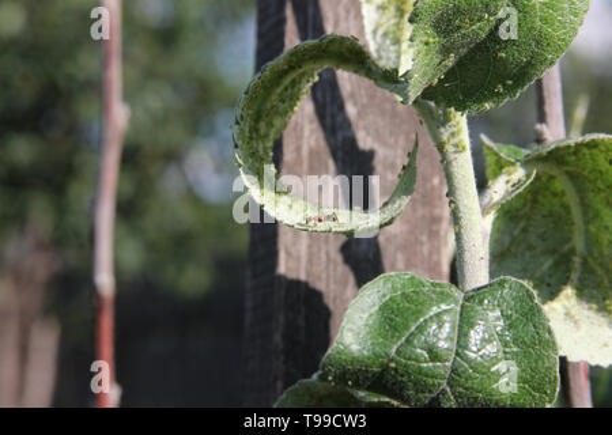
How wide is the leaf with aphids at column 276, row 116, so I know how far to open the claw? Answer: About 3.5 centimeters.
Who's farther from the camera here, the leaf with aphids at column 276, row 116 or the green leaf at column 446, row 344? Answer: The leaf with aphids.
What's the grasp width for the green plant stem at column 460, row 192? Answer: About 0.6 centimeters.
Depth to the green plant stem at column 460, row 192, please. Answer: About 20.1 centimeters.
